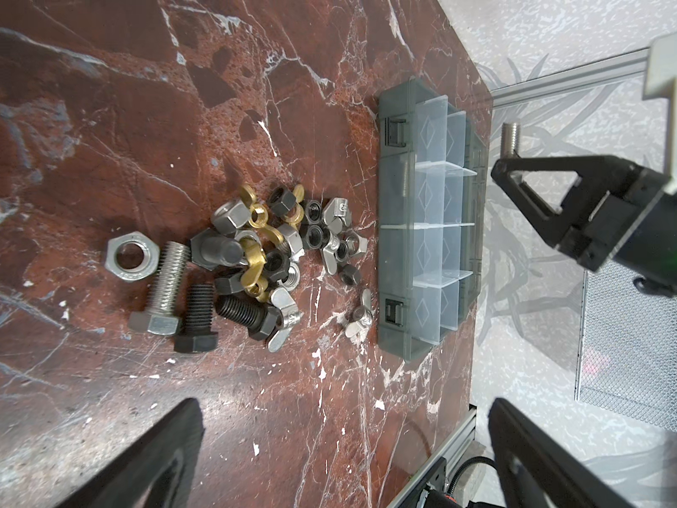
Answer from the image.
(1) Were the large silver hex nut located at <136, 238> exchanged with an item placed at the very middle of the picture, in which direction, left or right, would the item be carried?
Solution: left
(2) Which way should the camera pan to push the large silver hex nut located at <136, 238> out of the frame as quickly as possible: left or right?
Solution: right
